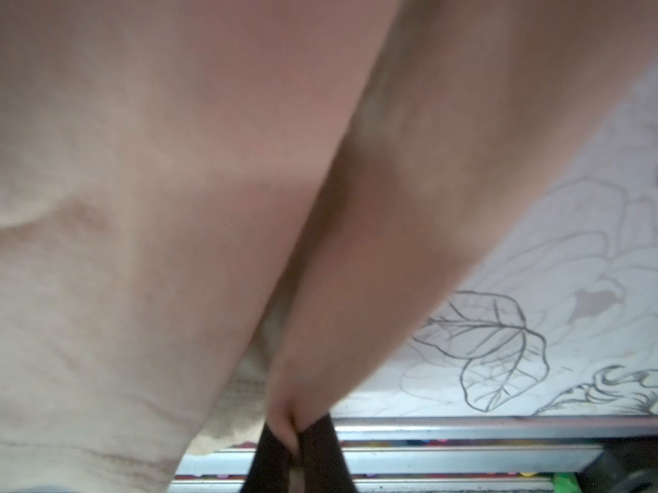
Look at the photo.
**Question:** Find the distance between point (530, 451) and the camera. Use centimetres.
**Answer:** 13.0cm

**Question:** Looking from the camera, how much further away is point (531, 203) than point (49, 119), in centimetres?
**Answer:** 2.5cm

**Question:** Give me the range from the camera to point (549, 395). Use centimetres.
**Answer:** 11.1cm

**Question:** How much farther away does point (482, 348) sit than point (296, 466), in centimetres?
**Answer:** 2.7cm

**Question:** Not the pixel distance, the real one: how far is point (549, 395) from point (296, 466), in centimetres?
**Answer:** 9.8cm

